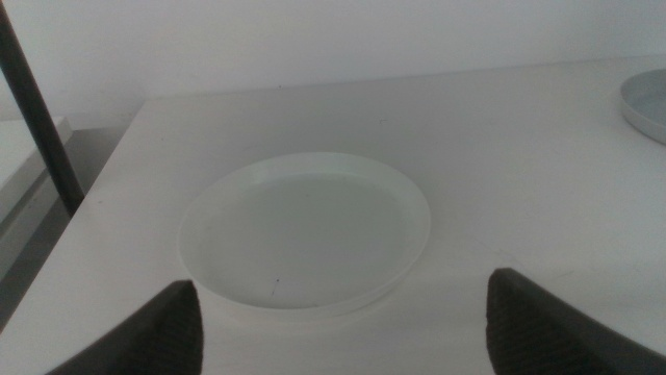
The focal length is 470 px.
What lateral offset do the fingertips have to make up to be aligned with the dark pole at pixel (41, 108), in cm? 24.2 cm left.
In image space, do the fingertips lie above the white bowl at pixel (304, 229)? No.
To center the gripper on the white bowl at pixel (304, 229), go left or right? That's left.
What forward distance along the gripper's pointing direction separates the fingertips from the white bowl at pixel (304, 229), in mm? Around 230 mm to go.
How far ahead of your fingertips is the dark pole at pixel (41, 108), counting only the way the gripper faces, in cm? Looks like 28.7 cm.
